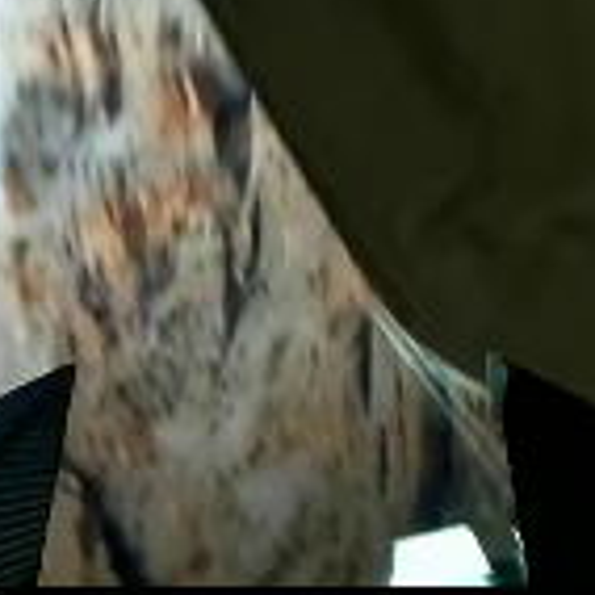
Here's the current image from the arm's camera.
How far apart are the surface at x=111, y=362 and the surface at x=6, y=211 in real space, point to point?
about 5.5 centimeters
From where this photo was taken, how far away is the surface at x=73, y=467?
about 31.1 centimeters
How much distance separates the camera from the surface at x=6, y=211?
about 28.2 centimeters
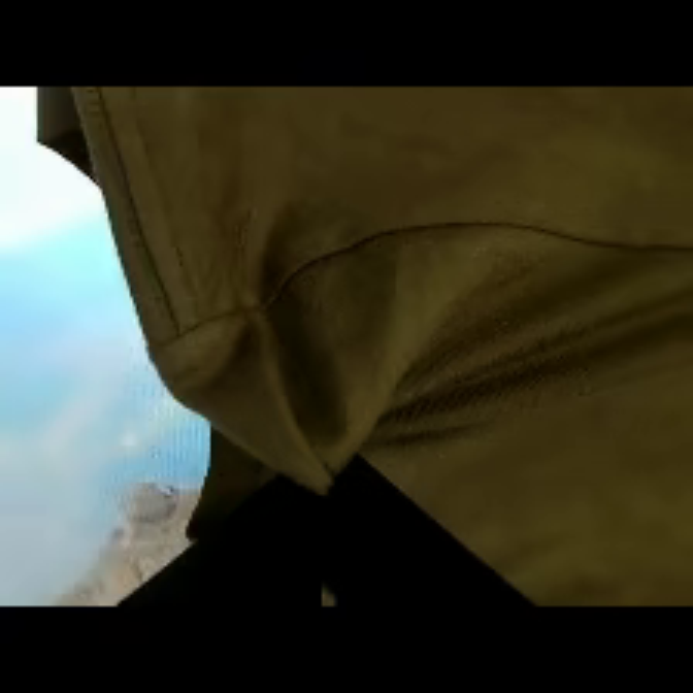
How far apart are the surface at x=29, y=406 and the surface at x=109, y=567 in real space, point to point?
about 7.3 centimeters
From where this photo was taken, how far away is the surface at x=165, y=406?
about 25.6 centimeters
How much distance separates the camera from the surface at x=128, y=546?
about 28.0 centimeters
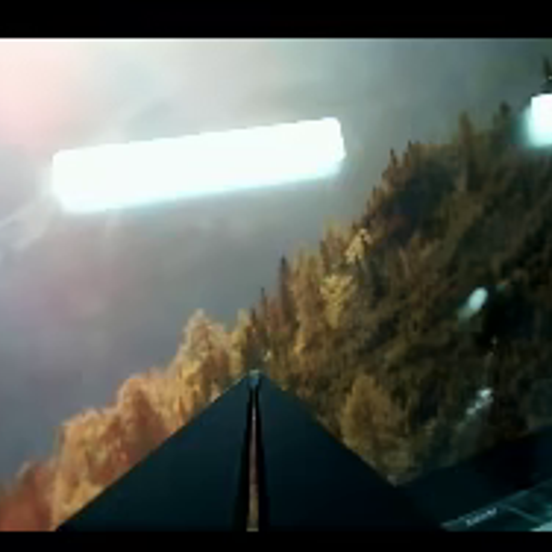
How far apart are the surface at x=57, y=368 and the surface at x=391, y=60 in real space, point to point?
about 31.1 centimeters
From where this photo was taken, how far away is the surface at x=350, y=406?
about 48.2 centimeters
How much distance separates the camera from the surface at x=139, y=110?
about 43.6 centimeters
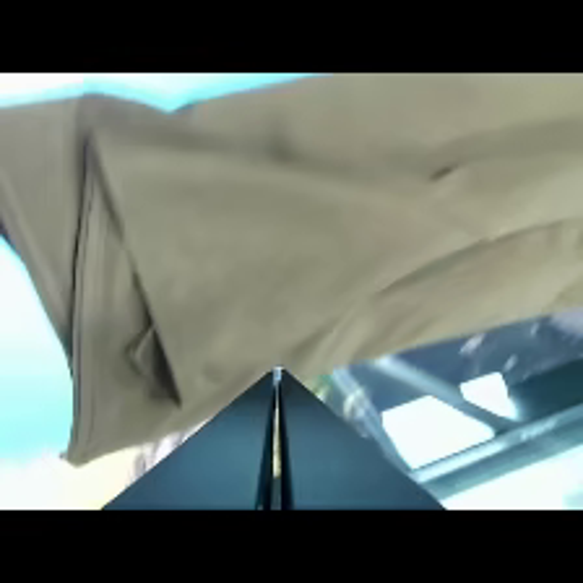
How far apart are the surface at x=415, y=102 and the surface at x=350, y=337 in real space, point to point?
about 14.0 centimeters
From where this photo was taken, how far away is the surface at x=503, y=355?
about 42.4 centimeters
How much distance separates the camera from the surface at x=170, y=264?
about 34.0 centimeters
